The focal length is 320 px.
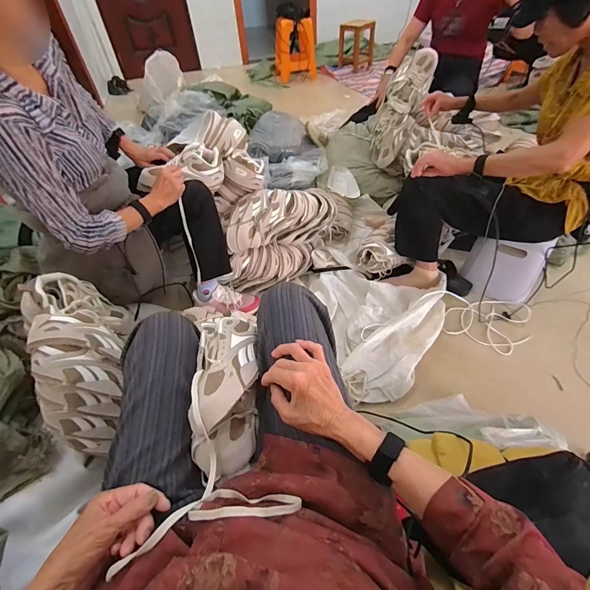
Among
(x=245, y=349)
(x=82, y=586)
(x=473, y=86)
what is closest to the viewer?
(x=82, y=586)

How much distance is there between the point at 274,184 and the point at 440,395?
1103 millimetres

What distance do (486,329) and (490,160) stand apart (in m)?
0.52

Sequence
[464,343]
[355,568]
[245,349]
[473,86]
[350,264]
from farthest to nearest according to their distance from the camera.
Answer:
1. [473,86]
2. [350,264]
3. [464,343]
4. [245,349]
5. [355,568]

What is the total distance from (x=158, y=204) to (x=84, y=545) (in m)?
0.72

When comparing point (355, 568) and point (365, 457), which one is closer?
point (355, 568)

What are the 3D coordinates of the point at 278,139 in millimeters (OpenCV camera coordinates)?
(-89, -817, 1678)

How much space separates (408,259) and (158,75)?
2.04 metres

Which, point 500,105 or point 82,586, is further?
point 500,105

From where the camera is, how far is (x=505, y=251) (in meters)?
1.03

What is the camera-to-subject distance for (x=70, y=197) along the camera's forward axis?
2.181ft

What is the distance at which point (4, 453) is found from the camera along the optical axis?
618mm

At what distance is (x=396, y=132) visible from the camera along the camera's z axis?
1298 mm

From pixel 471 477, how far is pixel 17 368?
0.90 m

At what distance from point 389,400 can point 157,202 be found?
81.5 centimetres

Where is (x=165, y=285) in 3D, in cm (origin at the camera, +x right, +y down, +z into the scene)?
(-45.8, -3.3, 112.7)

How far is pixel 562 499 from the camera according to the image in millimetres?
452

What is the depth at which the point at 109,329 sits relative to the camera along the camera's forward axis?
0.68 meters

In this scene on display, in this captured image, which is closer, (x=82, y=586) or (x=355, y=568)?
(x=355, y=568)

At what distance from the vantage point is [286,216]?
3.380ft

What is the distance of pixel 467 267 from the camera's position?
1117mm

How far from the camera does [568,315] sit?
1.01 metres

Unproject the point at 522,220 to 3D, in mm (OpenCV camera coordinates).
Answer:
(651, -213, 912)
